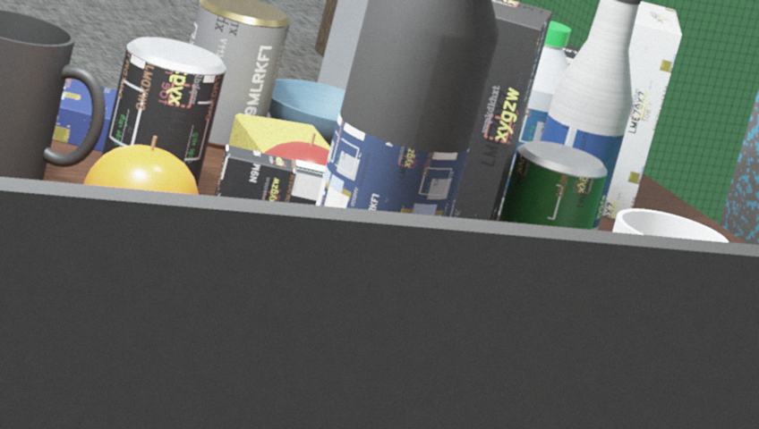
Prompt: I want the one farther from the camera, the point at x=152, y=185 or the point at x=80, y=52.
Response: The point at x=80, y=52.

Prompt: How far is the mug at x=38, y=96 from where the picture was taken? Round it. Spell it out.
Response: Two hundred thirteen centimetres.

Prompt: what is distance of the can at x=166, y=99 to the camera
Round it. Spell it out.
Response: Two hundred seventeen centimetres.

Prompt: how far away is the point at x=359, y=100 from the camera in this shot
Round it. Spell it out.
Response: One hundred ninety-three centimetres.

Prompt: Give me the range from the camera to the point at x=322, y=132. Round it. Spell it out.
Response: Two hundred forty-three centimetres.

